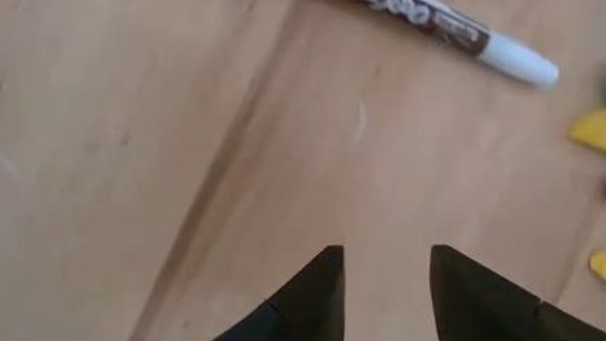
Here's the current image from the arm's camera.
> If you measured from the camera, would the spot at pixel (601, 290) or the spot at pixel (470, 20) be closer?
spot at pixel (470, 20)
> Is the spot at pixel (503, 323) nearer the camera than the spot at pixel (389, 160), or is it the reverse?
spot at pixel (503, 323)
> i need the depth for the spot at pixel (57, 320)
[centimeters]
12.8
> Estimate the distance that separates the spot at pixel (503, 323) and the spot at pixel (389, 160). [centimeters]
8.4
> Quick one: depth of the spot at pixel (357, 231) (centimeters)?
14.4
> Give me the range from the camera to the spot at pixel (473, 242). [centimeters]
15.3
